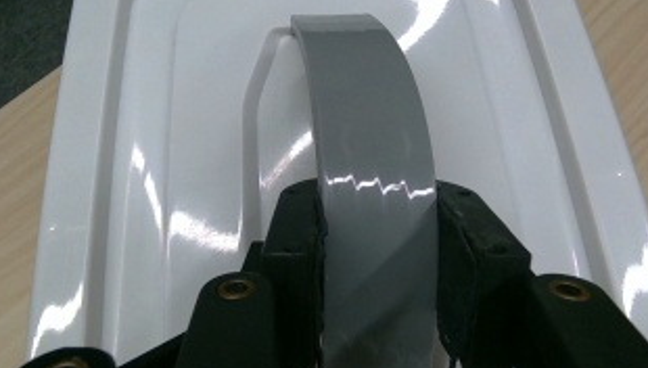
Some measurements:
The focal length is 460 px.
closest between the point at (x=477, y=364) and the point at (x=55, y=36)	the point at (x=477, y=364)
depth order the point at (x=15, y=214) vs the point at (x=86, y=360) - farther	the point at (x=15, y=214)
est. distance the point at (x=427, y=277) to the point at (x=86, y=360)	62 millimeters
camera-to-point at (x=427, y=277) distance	93 millimeters
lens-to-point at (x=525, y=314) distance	70 millimeters
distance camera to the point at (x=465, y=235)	80 millimeters
